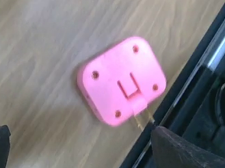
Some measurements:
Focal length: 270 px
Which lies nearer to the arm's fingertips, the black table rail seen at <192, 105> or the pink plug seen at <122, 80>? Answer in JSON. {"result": "pink plug"}
